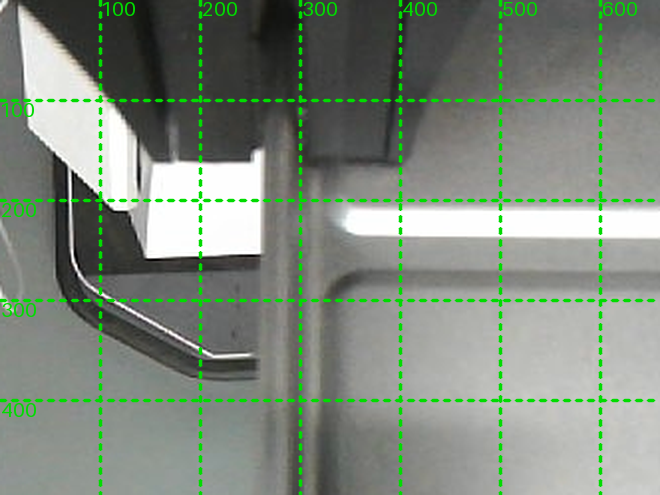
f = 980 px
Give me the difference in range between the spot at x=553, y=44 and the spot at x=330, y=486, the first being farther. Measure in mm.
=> 24
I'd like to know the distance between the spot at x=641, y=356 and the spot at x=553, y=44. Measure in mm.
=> 47
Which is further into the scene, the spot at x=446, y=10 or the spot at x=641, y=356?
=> spot at x=641, y=356
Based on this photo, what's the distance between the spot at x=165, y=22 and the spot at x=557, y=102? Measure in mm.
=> 67
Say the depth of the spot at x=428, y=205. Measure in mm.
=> 137
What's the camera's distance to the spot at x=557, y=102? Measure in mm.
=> 145
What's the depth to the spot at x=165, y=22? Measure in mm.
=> 99
